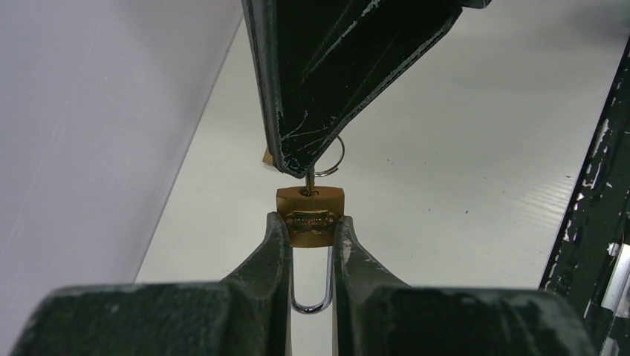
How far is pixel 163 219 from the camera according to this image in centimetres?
73.5

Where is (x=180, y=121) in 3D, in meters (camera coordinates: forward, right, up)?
(0.741, -0.324, 0.134)

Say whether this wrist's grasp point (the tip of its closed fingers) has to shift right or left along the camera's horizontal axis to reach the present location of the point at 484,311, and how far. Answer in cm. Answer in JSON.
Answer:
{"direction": "right", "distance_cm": 1.8}

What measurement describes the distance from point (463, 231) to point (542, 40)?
272 mm

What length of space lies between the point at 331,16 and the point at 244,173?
1.845 ft

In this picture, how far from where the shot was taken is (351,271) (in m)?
0.083

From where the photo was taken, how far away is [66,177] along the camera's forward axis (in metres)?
0.596

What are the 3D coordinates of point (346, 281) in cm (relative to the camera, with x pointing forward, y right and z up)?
(7.4, 0.6, -2.4)

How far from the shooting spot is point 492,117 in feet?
1.402

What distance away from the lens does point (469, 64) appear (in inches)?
18.06

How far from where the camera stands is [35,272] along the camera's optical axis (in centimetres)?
59.9

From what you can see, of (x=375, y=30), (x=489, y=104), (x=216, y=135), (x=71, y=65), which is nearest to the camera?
(x=375, y=30)

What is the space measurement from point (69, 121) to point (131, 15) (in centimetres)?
22.9

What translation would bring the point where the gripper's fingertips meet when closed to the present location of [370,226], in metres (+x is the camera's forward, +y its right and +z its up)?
(0.331, 0.077, -0.053)

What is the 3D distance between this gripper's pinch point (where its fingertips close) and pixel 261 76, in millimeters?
70

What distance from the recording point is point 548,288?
1.166 ft

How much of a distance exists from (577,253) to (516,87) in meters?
0.217

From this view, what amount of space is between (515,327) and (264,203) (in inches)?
22.63

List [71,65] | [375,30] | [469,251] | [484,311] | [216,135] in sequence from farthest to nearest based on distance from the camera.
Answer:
[216,135]
[71,65]
[469,251]
[375,30]
[484,311]

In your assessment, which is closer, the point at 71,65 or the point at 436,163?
the point at 436,163

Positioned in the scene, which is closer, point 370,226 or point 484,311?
point 484,311

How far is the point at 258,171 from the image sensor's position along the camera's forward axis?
61.9cm

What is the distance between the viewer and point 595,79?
0.379 metres

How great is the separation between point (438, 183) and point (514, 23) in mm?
247

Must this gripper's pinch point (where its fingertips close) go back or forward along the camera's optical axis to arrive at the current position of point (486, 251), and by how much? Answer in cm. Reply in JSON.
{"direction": "forward", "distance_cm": 24.7}

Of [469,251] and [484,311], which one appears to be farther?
[469,251]

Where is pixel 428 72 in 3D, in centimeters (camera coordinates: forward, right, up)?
(48.9, 16.6, 16.3)
